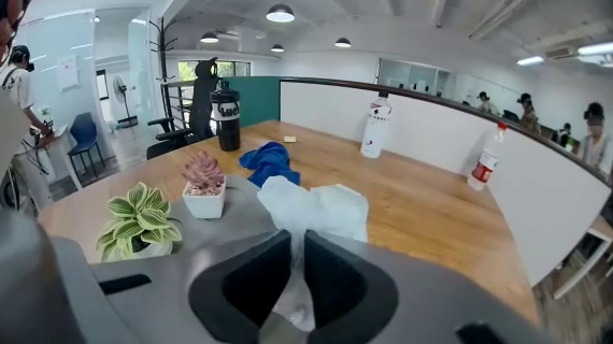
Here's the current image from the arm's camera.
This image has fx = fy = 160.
### In this image, is the black cup narrower than 4 inches?
yes

### camera to the black cup distance pls
Roughly is fine.
17 inches

### Depth reading at the white bottle? Roughly is fine.
18 inches

